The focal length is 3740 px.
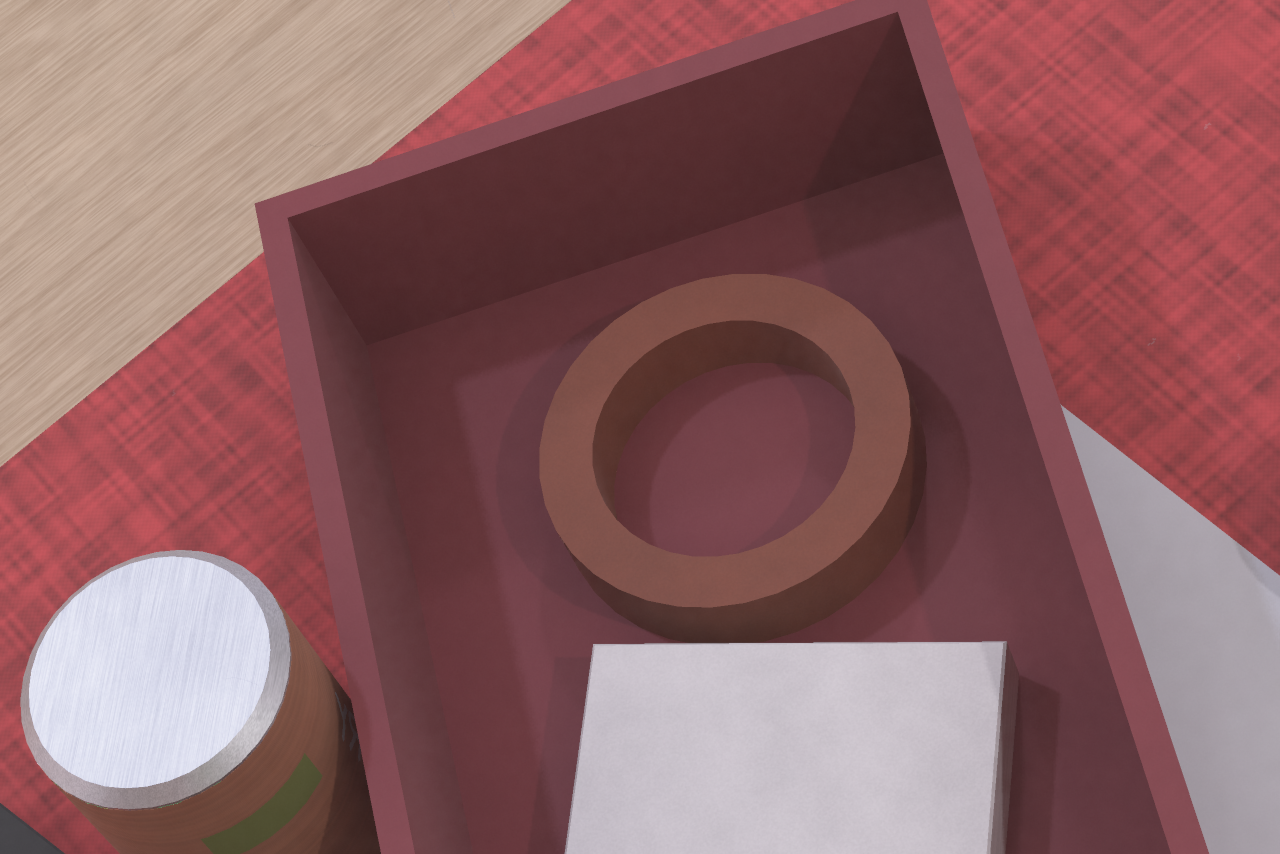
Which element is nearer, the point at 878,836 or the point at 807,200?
the point at 878,836

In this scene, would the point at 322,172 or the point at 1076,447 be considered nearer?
the point at 1076,447

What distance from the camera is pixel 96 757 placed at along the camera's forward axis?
3.129ft

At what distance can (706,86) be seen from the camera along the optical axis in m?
1.058

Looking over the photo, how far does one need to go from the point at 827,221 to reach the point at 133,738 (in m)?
0.278

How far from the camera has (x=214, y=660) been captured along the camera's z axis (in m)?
0.959

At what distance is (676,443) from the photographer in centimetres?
108.2

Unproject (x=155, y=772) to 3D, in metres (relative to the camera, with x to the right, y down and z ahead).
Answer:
(-0.123, 0.087, 0.947)

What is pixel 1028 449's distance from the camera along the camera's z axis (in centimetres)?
105.1

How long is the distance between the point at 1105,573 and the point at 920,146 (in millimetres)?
201

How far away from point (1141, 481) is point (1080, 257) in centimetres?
7.8

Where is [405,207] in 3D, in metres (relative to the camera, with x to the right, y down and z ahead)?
(-0.067, -0.063, 1.075)

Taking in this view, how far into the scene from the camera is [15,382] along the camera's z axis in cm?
201.1

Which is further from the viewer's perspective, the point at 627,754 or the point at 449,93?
the point at 449,93

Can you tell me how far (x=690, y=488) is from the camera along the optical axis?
1073mm

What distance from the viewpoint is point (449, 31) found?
2054 millimetres

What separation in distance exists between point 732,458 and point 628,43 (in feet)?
0.521

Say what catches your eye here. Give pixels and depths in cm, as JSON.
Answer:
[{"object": "can", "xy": [195, 716], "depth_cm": 95.2}]
